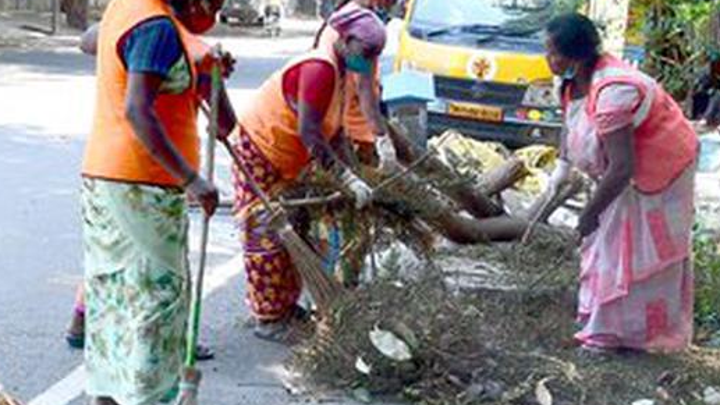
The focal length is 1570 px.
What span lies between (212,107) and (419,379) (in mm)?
1465

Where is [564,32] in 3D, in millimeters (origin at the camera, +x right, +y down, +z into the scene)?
(799, -662, 6161)

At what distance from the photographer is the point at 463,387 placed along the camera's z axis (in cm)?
600

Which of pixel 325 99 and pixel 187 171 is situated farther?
pixel 325 99

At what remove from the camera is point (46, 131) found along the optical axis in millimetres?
14579

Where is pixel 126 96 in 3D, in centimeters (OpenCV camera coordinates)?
(-75, -34, 505)

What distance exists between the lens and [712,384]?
600 cm

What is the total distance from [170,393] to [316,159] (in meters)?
1.62

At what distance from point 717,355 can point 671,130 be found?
998 mm

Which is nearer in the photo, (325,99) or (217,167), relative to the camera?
(325,99)

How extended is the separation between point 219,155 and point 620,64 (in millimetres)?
4252

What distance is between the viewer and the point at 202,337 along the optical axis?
22.7 ft

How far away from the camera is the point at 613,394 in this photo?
597 cm

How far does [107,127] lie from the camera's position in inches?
204

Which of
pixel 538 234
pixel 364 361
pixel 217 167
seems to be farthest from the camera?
pixel 217 167

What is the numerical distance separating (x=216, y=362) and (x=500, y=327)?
1.21 meters

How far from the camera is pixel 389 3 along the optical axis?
707cm

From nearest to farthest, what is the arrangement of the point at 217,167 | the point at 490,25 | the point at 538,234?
the point at 538,234, the point at 217,167, the point at 490,25

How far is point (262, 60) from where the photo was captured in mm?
31006

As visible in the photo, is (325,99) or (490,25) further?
(490,25)

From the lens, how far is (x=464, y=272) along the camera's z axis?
24.3ft

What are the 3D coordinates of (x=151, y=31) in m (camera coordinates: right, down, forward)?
(-0.66, -0.54, 4.97)

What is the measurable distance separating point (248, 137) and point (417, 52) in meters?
6.61
